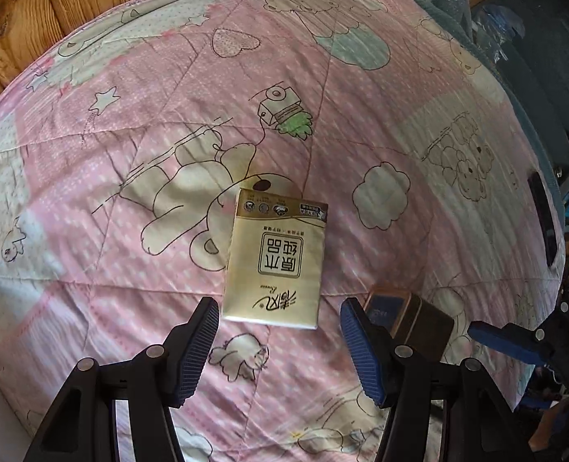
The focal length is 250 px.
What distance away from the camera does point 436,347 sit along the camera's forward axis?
5.05 inches

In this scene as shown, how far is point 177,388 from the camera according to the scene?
5.9 centimetres

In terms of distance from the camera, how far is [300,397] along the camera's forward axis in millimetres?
145

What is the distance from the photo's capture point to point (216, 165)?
16.1cm

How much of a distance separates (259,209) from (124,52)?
0.214 m

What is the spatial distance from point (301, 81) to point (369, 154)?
0.286ft

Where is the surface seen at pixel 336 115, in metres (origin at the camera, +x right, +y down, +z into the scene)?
(0.044, -0.097, 0.193)

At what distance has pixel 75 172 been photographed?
135 mm

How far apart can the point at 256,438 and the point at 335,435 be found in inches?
2.41

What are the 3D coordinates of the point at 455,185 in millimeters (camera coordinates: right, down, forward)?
(177, -47, 214)

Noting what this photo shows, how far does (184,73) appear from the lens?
169mm

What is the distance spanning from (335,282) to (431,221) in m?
0.110

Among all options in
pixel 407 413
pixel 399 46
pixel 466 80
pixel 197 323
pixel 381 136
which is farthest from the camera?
pixel 466 80

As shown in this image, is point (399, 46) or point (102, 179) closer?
point (102, 179)

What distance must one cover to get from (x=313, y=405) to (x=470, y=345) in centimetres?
17.7

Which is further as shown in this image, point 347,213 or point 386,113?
point 386,113

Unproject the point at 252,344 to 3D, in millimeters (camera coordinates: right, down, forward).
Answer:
(-20, 71, 146)

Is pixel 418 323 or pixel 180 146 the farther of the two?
pixel 180 146

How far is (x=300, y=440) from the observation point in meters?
0.138

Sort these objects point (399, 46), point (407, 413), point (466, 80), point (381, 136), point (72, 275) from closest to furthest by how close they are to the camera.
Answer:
point (407, 413), point (72, 275), point (381, 136), point (399, 46), point (466, 80)

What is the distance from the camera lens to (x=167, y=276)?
0.141 m

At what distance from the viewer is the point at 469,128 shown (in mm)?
246

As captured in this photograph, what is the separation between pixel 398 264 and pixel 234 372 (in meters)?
0.142
